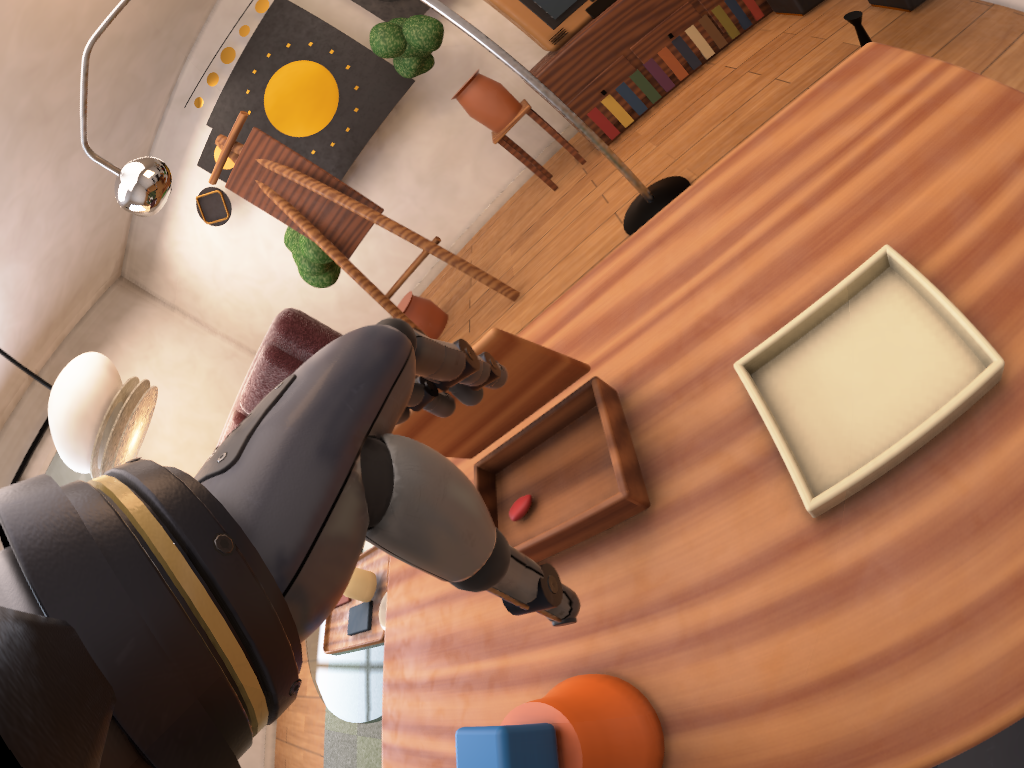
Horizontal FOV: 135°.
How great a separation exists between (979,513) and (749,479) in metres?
0.17

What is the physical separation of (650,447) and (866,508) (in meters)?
0.19

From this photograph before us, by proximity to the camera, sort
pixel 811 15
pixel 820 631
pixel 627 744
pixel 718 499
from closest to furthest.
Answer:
pixel 820 631
pixel 627 744
pixel 718 499
pixel 811 15

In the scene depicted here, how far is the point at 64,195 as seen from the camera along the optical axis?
5.692 feet

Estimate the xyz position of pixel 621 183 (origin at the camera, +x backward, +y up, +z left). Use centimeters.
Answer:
(-221.7, 113.3, -61.9)

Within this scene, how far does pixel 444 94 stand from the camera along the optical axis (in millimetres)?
2886

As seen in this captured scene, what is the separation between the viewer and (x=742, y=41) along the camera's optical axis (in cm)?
190.9

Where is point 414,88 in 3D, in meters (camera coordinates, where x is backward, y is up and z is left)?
(-2.823, 2.343, 0.773)

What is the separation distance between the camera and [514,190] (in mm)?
3519

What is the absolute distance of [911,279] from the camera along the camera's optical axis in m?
0.20

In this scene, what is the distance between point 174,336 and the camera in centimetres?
381.8

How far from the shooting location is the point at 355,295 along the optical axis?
417.3cm

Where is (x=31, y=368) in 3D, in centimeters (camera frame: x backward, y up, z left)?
(-217.8, 14.1, 438.1)

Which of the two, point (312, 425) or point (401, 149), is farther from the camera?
point (401, 149)

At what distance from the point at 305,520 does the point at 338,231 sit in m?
2.65

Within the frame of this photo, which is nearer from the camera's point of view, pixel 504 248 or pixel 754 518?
pixel 754 518

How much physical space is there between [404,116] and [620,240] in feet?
7.46

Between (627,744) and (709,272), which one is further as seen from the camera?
(709,272)

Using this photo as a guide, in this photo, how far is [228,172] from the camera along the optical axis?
2.84 m

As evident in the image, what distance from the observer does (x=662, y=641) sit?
255mm

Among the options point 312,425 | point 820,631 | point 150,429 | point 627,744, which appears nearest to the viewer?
point 312,425

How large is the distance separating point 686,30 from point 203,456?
5304 mm

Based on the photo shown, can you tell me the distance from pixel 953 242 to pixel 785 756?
0.36 meters
